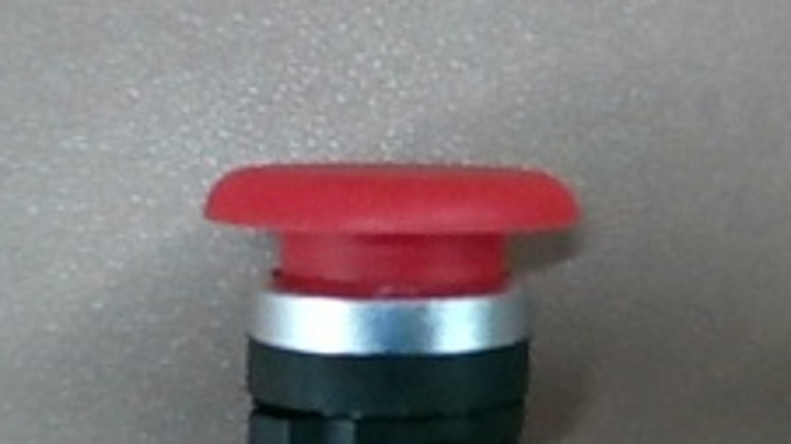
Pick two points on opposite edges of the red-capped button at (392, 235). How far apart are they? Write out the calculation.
True span ≈ 1.3 cm
Endpoints: (392, 166), (392, 295)
Span in pixels = 295 - 166 = 129 px
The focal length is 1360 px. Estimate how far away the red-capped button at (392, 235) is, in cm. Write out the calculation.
Distance = focal length * true span / span in pixels = 1360 * 1.3 / 129 = 13.7 cm
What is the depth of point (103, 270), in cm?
16.4
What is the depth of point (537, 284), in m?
0.16
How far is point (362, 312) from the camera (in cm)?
13.7
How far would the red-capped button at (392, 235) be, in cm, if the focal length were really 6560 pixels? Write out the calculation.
Distance = focal length * true span / span in pixels = 6560 * 1.3 / 129 = 66.1 cm
